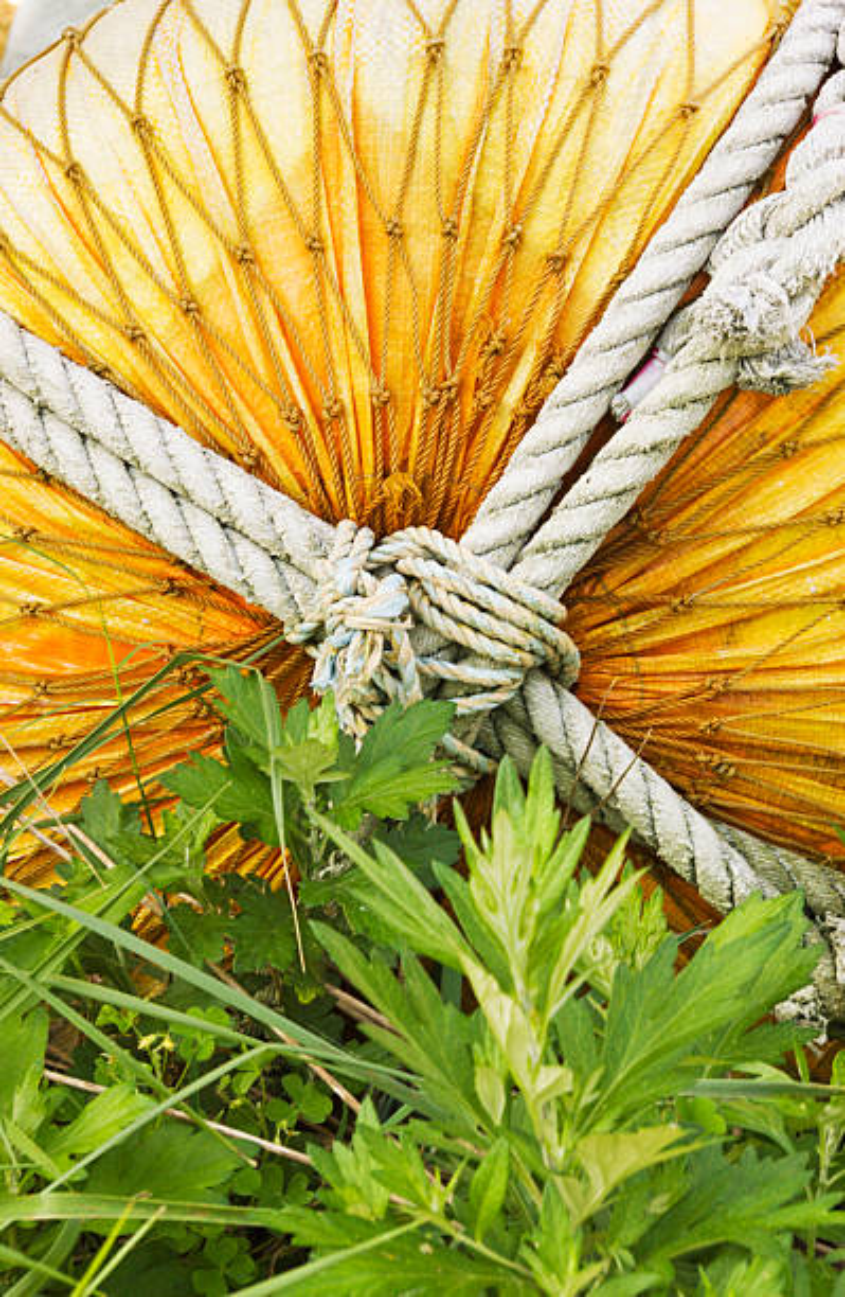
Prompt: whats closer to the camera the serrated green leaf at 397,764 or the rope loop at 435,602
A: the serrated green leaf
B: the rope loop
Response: A

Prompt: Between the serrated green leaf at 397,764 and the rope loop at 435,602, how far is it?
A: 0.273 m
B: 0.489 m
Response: A

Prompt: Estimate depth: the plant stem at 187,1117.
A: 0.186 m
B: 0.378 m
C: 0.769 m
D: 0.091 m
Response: C

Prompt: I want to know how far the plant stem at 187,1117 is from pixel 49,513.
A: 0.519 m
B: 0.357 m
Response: A

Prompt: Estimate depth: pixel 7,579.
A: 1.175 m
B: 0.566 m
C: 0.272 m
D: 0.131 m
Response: A

